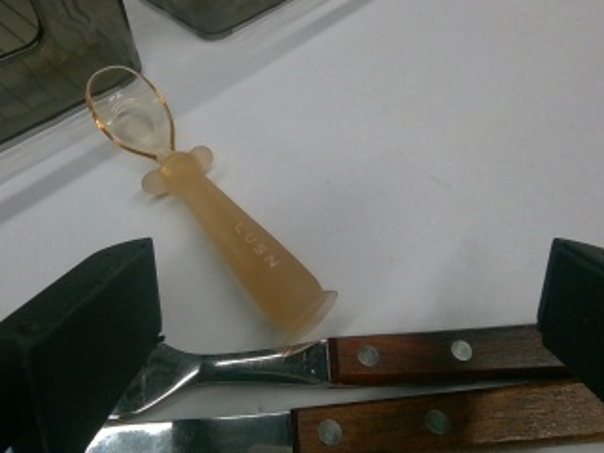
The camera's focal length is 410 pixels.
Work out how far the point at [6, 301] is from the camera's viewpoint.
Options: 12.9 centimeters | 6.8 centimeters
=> 12.9 centimeters
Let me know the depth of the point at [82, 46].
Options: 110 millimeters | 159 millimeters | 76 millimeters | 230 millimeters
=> 159 millimeters
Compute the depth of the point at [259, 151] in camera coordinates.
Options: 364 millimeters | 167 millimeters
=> 167 millimeters
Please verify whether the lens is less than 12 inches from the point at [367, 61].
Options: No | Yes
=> Yes
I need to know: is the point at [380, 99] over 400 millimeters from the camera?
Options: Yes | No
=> No
